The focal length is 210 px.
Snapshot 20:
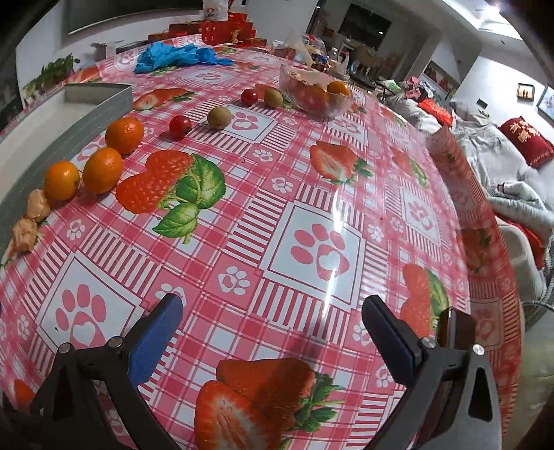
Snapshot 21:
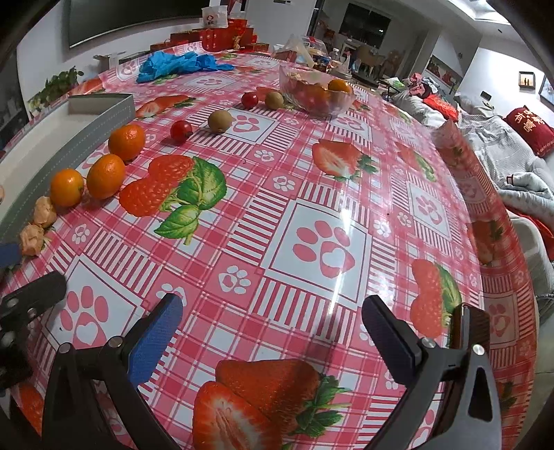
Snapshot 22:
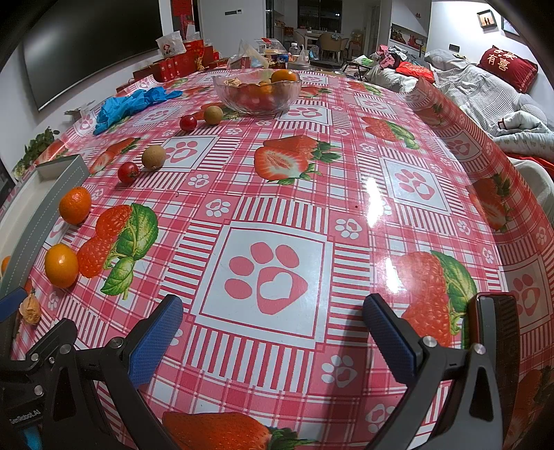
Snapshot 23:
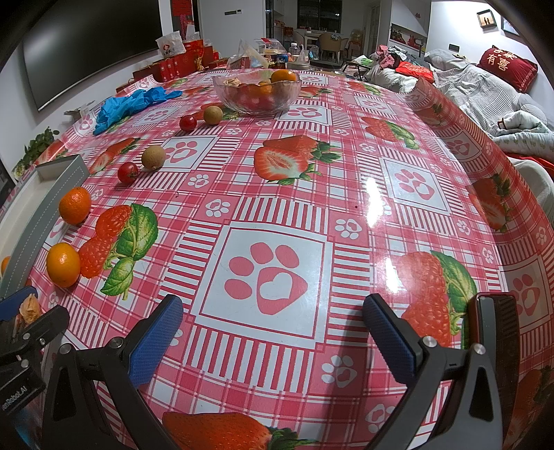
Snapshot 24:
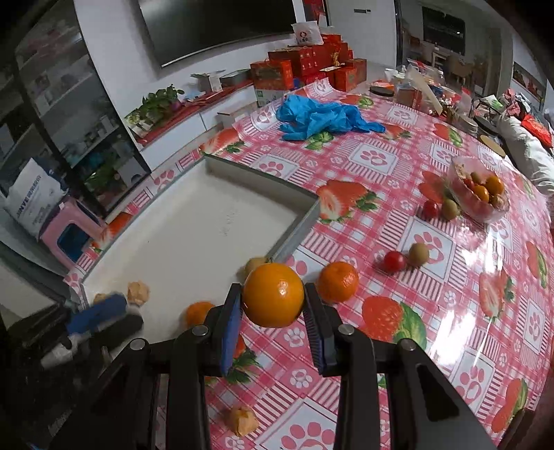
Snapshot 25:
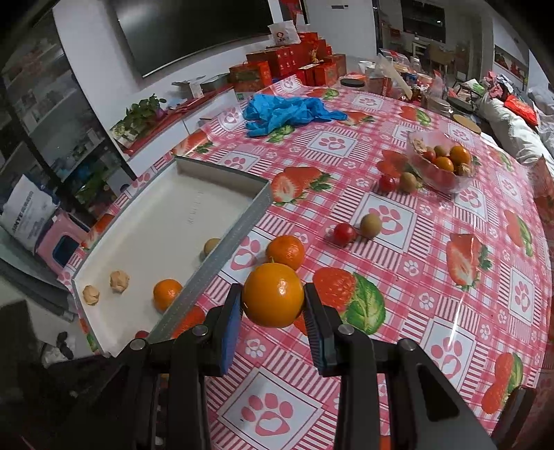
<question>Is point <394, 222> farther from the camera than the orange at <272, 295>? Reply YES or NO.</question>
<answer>YES</answer>
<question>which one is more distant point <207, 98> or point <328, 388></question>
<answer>Point <207, 98></answer>
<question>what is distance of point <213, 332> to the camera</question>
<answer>Approx. 7.9 centimetres</answer>
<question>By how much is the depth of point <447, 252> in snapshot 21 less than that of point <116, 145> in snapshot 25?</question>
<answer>87.7 centimetres</answer>
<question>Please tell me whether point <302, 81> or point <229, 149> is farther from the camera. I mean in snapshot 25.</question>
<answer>Point <302, 81></answer>
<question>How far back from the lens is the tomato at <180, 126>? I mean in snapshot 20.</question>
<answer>Approx. 16.7 centimetres</answer>
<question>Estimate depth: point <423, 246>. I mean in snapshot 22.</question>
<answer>Approx. 13.1 centimetres</answer>
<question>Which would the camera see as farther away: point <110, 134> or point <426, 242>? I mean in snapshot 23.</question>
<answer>Point <110, 134></answer>
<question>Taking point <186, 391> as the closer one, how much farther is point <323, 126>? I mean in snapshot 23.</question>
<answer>Approx. 14.9 centimetres</answer>
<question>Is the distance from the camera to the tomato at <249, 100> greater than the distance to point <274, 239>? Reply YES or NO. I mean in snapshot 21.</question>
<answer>YES</answer>
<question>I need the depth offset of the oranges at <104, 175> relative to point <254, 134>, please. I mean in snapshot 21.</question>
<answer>Approx. -9.4 centimetres</answer>
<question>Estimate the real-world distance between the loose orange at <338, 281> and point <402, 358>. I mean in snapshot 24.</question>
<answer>Approx. 11.6 centimetres</answer>
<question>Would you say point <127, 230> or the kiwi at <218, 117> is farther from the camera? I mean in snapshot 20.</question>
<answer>The kiwi at <218, 117></answer>
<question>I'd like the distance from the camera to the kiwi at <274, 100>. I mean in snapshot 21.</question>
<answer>Approx. 24.1 centimetres</answer>
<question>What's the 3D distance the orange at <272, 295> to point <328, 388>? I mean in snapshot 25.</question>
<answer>Approx. 12.2 centimetres</answer>
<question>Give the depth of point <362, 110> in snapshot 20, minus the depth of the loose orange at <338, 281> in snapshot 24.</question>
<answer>18.9 centimetres</answer>
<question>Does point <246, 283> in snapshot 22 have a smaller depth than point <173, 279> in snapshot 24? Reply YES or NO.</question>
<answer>YES</answer>
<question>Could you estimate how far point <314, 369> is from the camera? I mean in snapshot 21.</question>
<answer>Approx. 10.2 centimetres</answer>
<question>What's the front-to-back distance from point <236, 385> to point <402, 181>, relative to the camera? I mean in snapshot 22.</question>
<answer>Approx. 8.9 centimetres</answer>
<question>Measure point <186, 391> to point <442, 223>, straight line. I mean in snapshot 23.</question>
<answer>Approx. 22.5 centimetres</answer>
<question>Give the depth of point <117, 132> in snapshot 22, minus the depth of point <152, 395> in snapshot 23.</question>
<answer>19.4 centimetres</answer>
